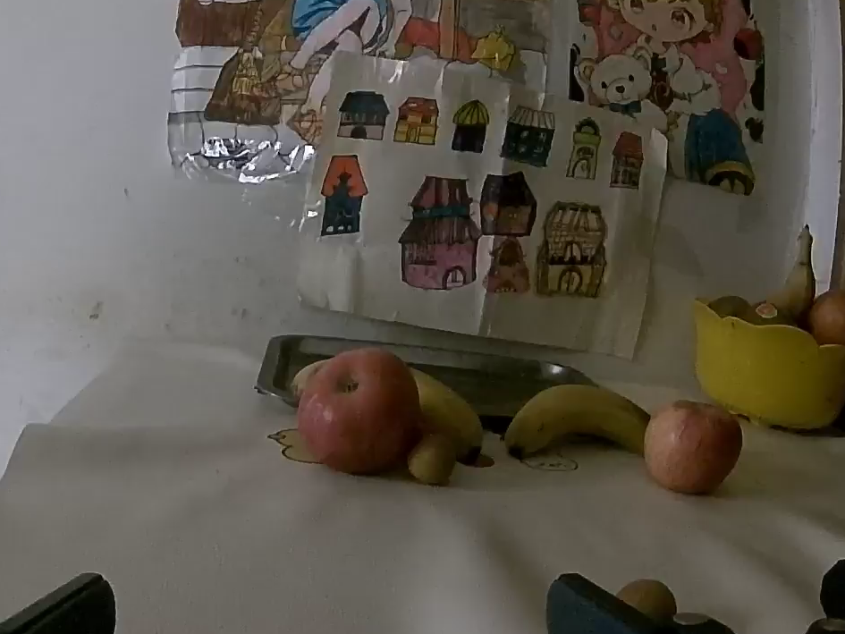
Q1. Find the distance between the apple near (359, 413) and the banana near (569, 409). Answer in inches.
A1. 6.9

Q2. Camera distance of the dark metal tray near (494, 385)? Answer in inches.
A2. 24.3

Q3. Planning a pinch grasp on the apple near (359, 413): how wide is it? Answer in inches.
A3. 2.6

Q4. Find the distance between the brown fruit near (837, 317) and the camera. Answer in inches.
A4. 19.0

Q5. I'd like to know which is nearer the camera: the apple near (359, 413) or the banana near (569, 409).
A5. apple

